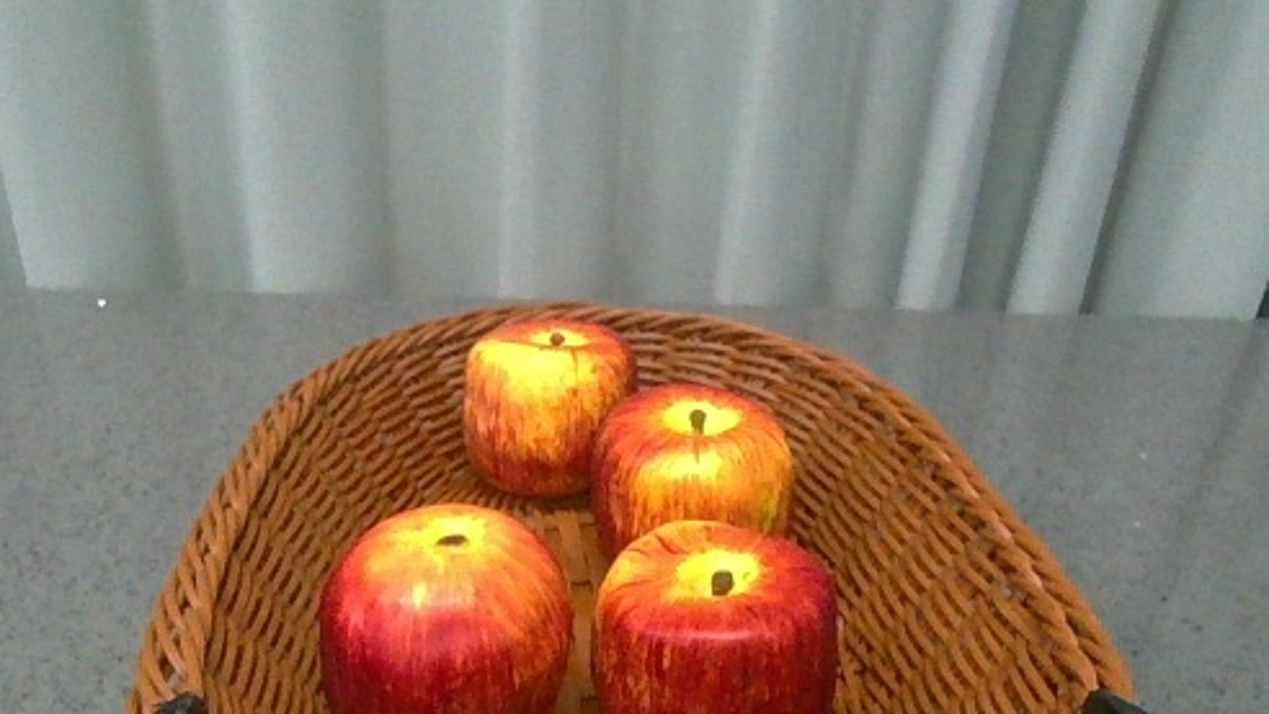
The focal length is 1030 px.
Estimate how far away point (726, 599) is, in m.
0.26
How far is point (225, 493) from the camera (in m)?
0.31
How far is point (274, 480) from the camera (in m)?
0.33
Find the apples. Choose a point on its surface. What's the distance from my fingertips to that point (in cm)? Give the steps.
Where the fingertips would meet: pixel (625, 711), depth ≈ 10.2 cm
Apples: pixel (715, 648), depth ≈ 24.8 cm
Forward = object depth − fingertip depth = 24.8 − 10.2 = 14.6 cm
Right of the fingertips ≈ 3.4 cm
Down from the fingertips ≈ 1.6 cm
Distance = √(forward² + right² + down²) = √(14.6² + 3.4² + 1.6²) = 15.1 cm
